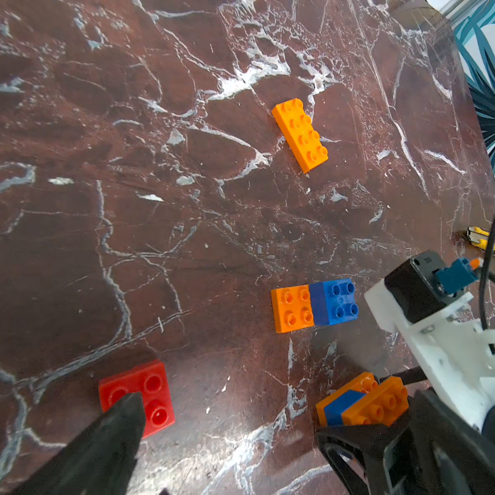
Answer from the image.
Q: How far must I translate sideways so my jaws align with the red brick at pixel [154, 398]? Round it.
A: I'd say 7 cm to the left.
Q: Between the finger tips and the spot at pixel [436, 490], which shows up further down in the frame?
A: The spot at pixel [436, 490] is further down in the frame.
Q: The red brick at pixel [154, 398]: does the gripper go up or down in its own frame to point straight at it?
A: It's down.
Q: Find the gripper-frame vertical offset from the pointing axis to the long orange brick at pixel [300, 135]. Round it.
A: Go 6 cm up.
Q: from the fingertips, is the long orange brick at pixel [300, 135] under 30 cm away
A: yes
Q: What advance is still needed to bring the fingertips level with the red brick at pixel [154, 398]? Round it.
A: The red brick at pixel [154, 398]: 4 cm.
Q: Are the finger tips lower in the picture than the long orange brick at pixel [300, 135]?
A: Yes.
